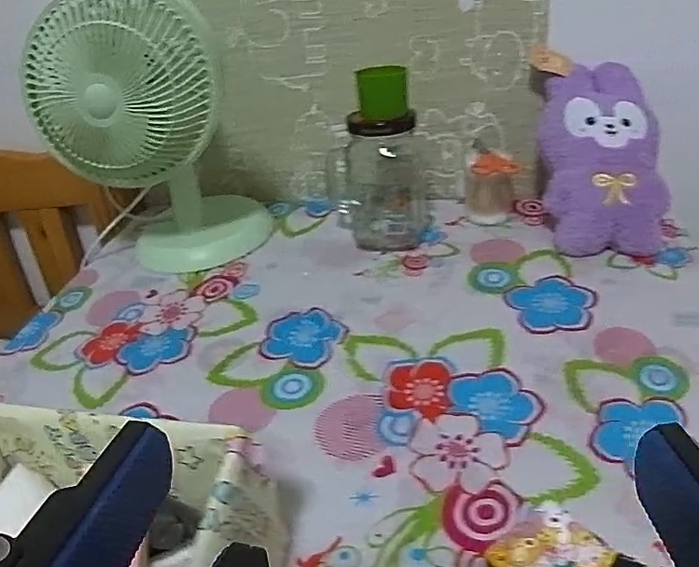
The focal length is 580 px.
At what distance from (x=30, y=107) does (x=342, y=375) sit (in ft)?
1.39

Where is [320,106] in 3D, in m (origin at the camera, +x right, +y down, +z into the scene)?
(-0.038, -0.219, 0.692)

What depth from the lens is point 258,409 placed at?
0.42 meters

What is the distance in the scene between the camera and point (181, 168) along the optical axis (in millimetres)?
561

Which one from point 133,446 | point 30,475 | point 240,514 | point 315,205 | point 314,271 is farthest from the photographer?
point 315,205

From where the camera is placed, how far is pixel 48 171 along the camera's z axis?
0.77 metres

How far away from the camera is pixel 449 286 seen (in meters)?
0.54

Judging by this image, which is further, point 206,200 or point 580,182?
point 206,200

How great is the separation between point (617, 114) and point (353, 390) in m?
0.40

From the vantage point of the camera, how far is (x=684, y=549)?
0.08 m

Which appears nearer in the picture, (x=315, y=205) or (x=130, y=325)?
(x=130, y=325)

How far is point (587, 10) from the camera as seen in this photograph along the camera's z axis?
1.853 feet

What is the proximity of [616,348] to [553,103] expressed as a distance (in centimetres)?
28.9

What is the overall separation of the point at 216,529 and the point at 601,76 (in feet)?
1.95

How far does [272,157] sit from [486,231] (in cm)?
29.9

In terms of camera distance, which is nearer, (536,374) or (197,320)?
(536,374)

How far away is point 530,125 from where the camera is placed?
2.139 ft

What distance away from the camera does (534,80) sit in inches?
24.48

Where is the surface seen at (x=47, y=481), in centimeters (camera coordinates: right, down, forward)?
(-18.6, 12.0, 30.1)

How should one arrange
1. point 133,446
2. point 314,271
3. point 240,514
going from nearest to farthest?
1. point 133,446
2. point 240,514
3. point 314,271

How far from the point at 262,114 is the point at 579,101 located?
0.39m

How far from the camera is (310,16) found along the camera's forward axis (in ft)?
2.08

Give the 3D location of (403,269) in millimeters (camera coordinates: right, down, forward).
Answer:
(54, -13, 576)
